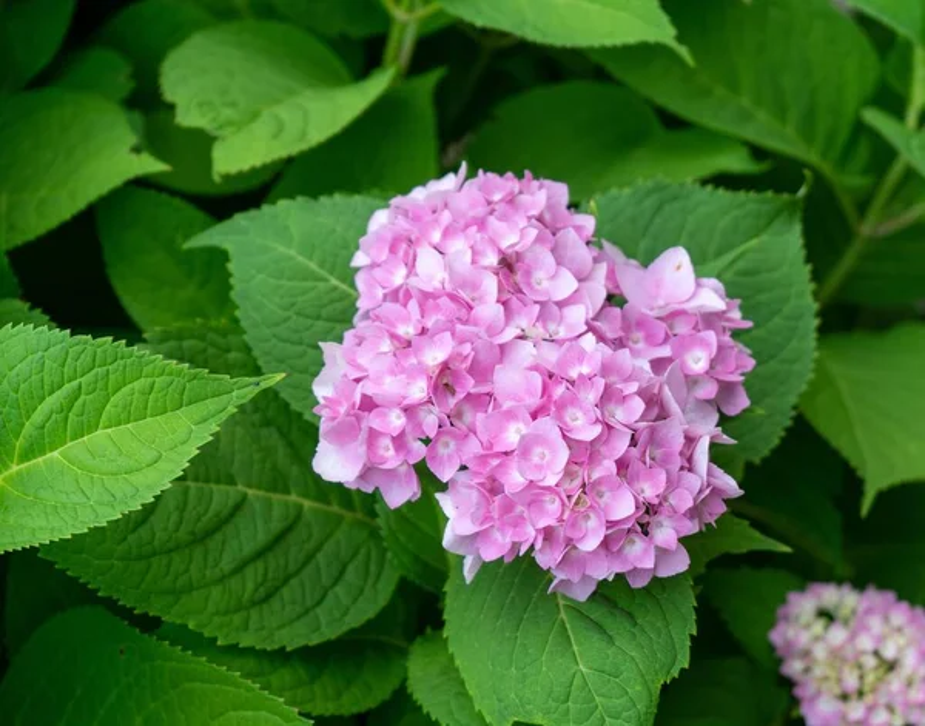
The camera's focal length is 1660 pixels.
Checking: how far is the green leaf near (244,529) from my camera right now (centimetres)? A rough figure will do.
Roughly 56 cm from the viewpoint.
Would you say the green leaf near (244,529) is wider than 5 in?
No
